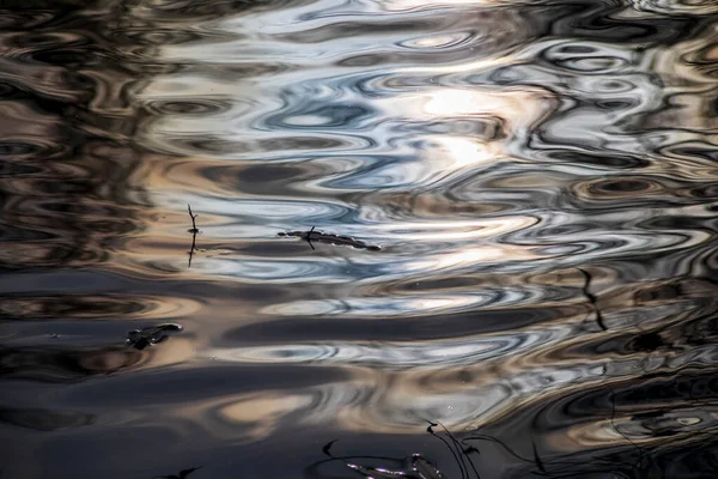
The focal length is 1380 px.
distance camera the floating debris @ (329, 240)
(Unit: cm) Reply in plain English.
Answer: In camera coordinates, the floating debris @ (329, 240) has a depth of 223 cm.
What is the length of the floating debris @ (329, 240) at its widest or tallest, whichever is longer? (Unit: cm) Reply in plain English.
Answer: Measured along its longest side, the floating debris @ (329, 240) is about 17 cm.
